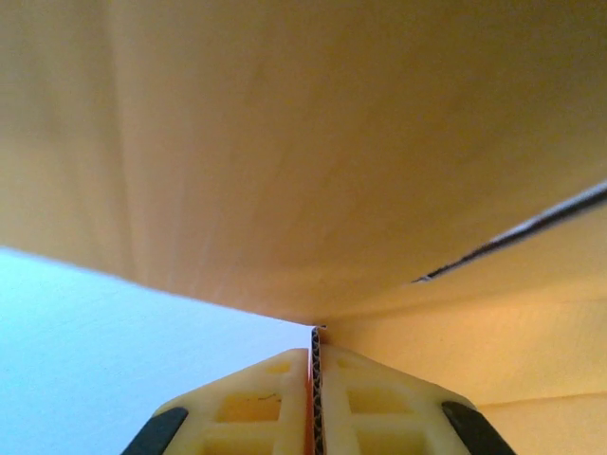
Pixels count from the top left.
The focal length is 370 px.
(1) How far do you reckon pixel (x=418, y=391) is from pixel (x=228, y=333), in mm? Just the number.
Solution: 83
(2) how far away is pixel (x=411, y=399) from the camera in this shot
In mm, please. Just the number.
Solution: 64
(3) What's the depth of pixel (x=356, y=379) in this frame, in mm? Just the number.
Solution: 71
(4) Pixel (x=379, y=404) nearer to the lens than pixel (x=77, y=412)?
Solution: Yes.
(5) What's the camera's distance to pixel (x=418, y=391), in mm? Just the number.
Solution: 66
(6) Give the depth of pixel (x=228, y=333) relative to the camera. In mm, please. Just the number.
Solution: 134
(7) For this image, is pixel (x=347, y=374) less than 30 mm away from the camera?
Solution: No.
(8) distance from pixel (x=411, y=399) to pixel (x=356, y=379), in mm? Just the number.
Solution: 11
